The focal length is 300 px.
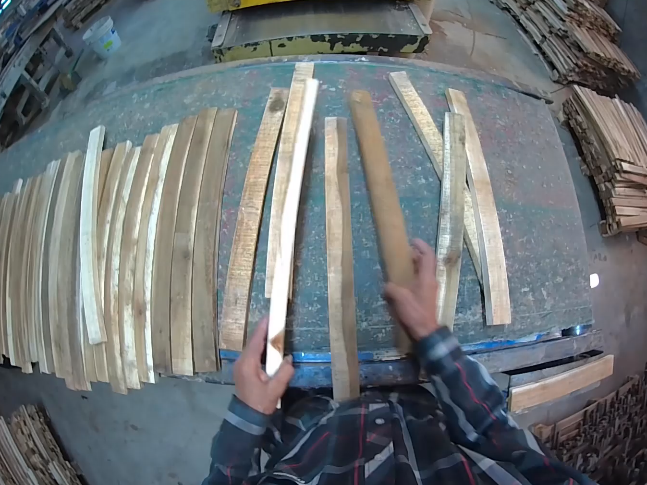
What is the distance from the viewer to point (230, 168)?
1.927 feet

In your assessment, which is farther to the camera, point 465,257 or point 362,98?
point 362,98

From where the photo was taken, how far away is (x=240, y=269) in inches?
20.26

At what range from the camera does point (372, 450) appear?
252 mm

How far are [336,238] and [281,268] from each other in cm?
14.2

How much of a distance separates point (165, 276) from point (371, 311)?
1.297 ft

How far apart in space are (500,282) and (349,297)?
287mm

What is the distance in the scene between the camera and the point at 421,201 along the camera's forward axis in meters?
0.564

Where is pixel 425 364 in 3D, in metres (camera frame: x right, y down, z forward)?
(0.147, 0.181, 0.392)

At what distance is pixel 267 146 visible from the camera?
57.4cm

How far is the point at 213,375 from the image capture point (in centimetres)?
49.2

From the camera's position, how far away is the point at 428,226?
55.4 cm

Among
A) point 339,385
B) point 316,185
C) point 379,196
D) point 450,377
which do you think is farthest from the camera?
point 316,185

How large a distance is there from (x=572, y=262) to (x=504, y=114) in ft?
1.388

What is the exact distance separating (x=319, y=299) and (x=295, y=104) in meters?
0.409

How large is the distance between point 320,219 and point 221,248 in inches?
7.87

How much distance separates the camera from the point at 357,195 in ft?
1.853

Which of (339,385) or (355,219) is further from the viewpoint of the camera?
(355,219)

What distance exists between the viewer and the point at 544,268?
0.527 meters

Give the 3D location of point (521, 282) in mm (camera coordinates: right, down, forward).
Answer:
(416, 80, 522)

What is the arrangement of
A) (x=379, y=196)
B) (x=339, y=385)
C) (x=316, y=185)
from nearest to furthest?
(x=339, y=385) < (x=379, y=196) < (x=316, y=185)

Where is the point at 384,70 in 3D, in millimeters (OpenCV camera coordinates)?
(141, -439, 649)

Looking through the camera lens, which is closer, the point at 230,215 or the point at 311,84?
the point at 311,84
